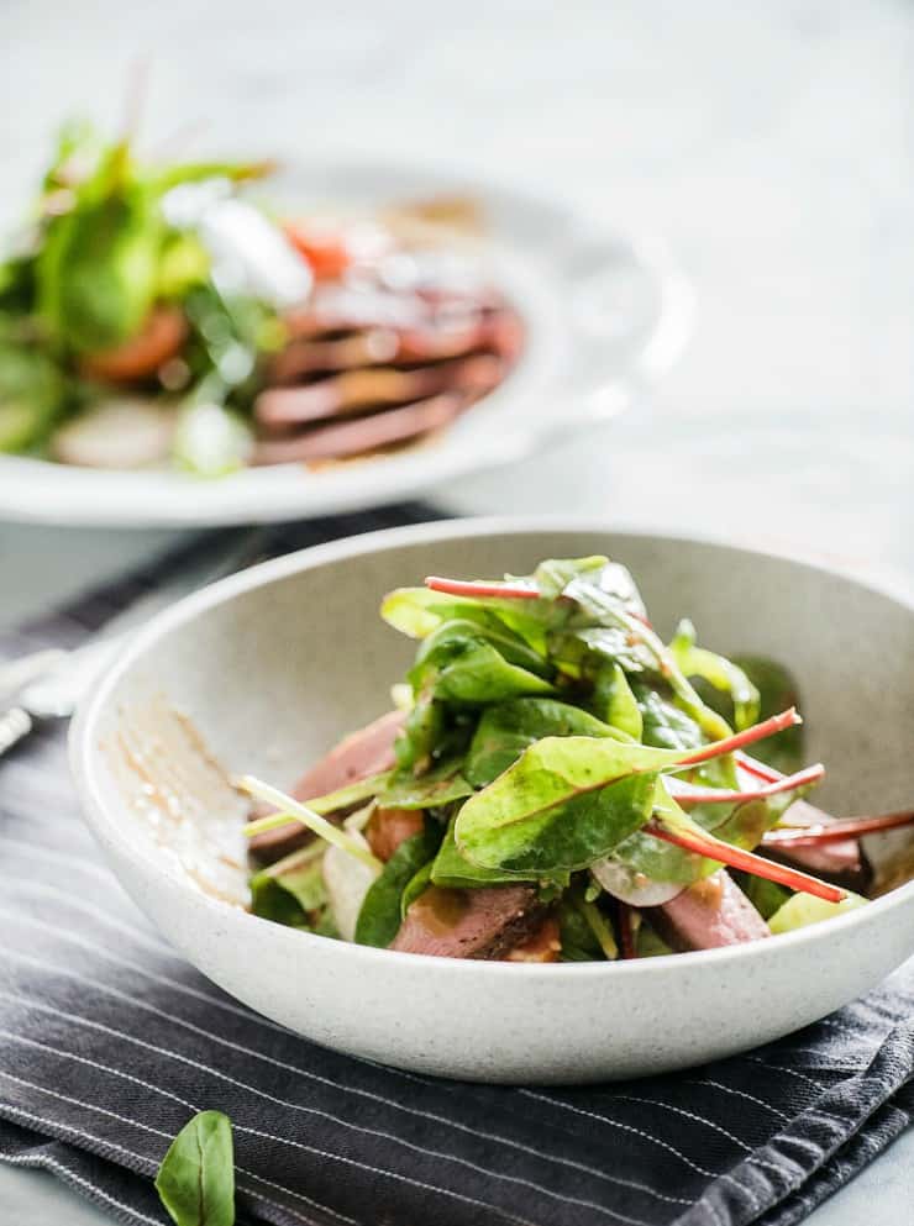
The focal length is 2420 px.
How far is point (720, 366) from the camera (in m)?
0.865
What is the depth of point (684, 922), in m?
0.471
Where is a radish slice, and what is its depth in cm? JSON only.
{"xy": [116, 435], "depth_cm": 77.2}
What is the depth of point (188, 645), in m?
0.550
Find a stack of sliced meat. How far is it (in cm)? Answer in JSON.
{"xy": [383, 361], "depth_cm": 79.6}
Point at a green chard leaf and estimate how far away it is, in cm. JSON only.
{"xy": [562, 804], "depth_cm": 45.9}
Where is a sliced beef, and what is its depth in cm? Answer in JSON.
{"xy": [331, 778], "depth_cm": 51.8}
